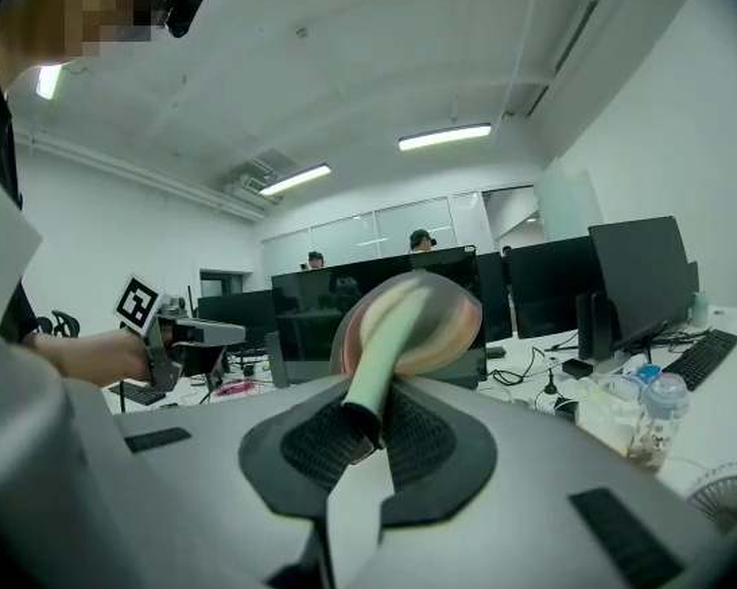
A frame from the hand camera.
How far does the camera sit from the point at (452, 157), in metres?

2.65

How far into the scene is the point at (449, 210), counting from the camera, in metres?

2.76

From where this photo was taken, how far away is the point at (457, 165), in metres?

2.64

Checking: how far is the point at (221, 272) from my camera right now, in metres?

3.26

